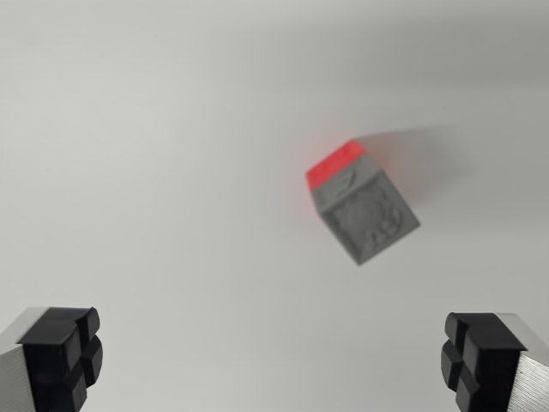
The camera is separated from the red cube near (334,166) by 36.6 centimeters.
The surface at (313,72) is farther from the camera than the grey cube near (367,210) by 6.6 centimeters.
Measured in 3D, the distance from the surface at (313,72) to the grey cube near (367,210) is 14.0 centimeters.
The surface at (50,291) lies at roughly 44.1 centimeters from the camera.
Comparing how far the surface at (286,63) and the surface at (157,372) are from the camera, the farther is the surface at (157,372).
The camera sees the surface at (296,175) at a depth of 40.5 centimeters.
Measured from the camera, the surface at (386,37) is 36.8 centimeters away.
